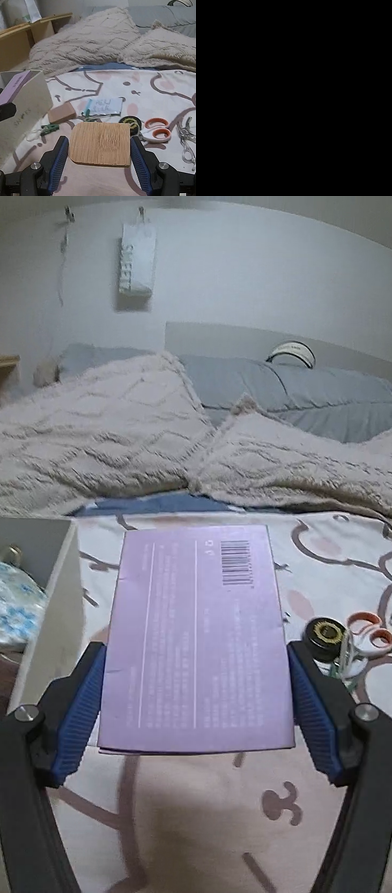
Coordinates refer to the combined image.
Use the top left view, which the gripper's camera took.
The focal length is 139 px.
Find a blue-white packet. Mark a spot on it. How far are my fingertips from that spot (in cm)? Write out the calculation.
Where the fingertips would meet: pixel (100, 142), depth: about 12.9 cm
Blue-white packet: pixel (105, 106), depth: about 34.5 cm
Forward = object depth - fingertip depth = 34.5 - 12.9 = 21.6 cm
Right of the fingertips: about 1.4 cm
Down from the fingertips: about -3.0 cm
Total distance = sqrt(forward^2 + right^2 + down^2) = sqrt(21.6^2 + 1.4^2 + (-3.0)^2) = 21.9 cm
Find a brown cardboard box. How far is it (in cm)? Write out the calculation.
Location: (62, 115)
Opposite edges: (48, 118), (73, 108)
Size in pixels = sqrt((73 - 48)^2 + (118 - 108)^2) = 27 px
Real size: about 7.3 cm
Distance from the camera = focal length * real size / size in pixels = 139 * 7.3 / 27 = 37.6 cm
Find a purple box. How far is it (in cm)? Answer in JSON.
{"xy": [13, 88], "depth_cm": 16.8}
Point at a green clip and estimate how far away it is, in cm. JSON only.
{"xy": [50, 128], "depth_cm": 32.1}
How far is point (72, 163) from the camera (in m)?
0.236
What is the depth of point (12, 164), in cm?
24.3
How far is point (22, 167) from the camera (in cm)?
23.8
